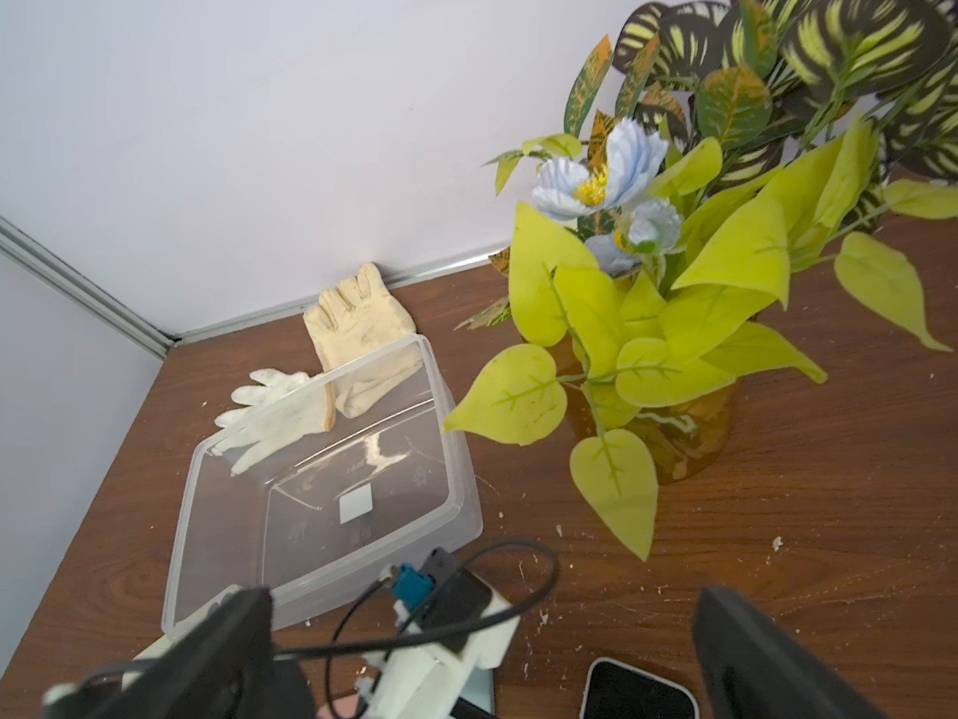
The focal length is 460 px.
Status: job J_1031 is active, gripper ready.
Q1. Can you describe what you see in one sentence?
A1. A brown wood-grain surface holds an artificial-looking leafy plant with pale blue flowers, a clear plastic container, light-coloured gloves and a dark device, with pale walls behind and part of a cabled robot in front.

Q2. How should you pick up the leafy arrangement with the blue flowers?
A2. By its base, not the leaves

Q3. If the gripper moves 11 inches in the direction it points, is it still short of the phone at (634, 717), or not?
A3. no

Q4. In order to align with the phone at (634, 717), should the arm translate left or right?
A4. Going by the photo, right.

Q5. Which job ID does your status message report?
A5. J_1031

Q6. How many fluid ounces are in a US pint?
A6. There are 16 US fluid ounces in a US pint.

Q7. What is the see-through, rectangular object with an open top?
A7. It is a clear plastic container.

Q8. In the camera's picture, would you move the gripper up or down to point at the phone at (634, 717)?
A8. The answer is down.

